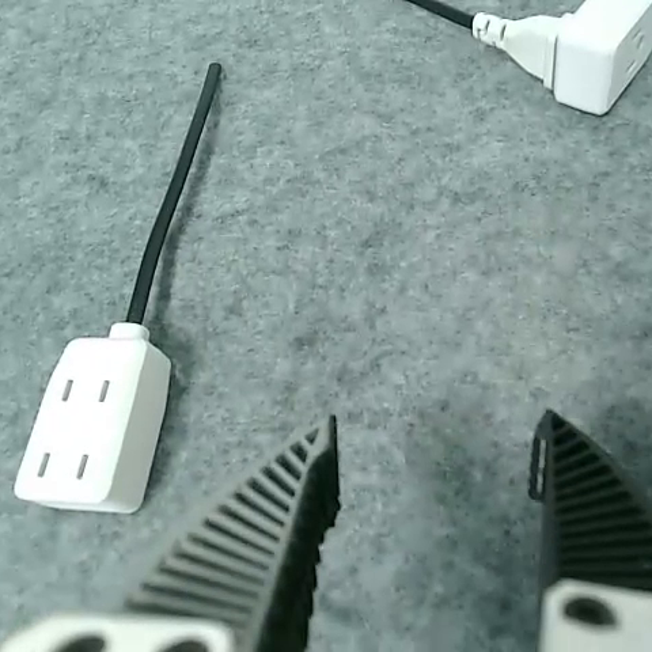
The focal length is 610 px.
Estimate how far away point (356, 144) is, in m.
0.204
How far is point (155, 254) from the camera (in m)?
0.189
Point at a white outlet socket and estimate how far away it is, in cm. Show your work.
Location: (90, 424)
Opposite edges: (74, 510), (120, 324)
Size in the image = √((120 − 74)² + (510 − 324)²) = 192 px
Actual size ≈ 5.0 cm
Depth = focal length × actual size ÷ size in the image = 610 × 5.0 ÷ 192 = 15.9 cm
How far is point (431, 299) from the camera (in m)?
0.176
